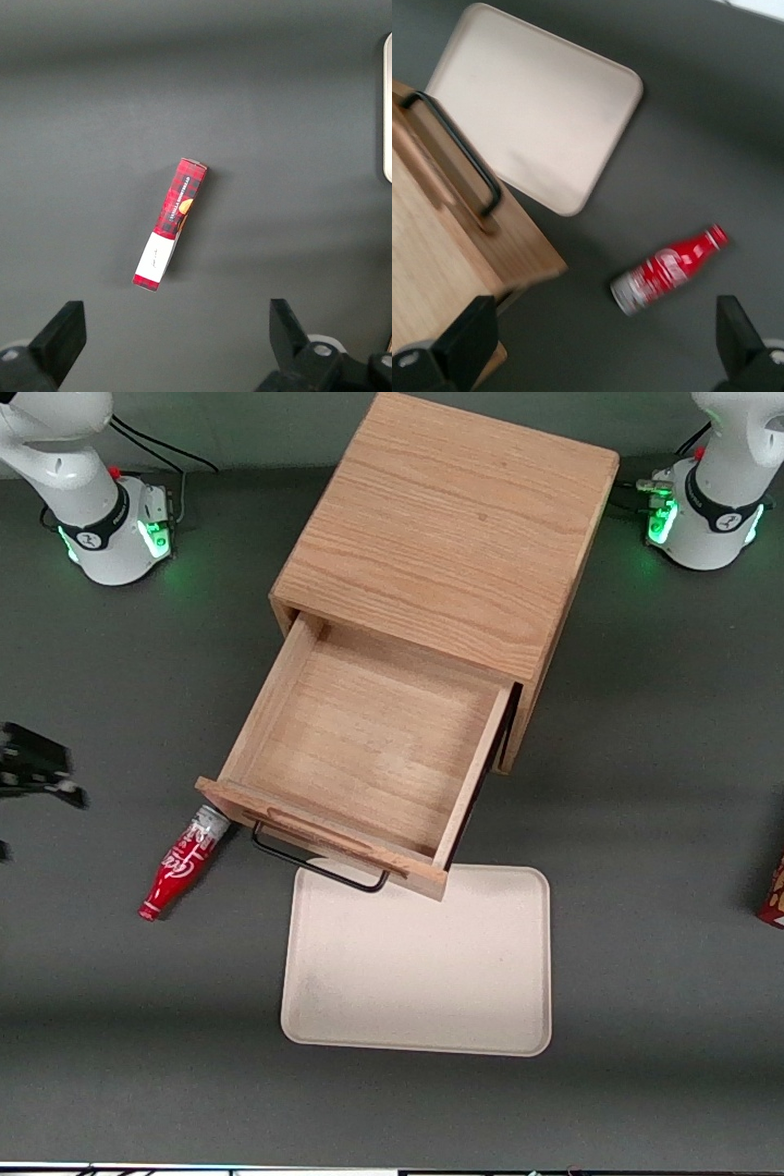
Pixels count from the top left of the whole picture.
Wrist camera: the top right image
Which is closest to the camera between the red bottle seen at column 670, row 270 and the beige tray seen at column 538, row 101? the red bottle
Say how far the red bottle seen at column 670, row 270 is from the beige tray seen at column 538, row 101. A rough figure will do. roughly 36 centimeters
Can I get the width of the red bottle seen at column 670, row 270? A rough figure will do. roughly 6 centimeters
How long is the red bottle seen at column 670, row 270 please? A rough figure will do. roughly 19 centimeters
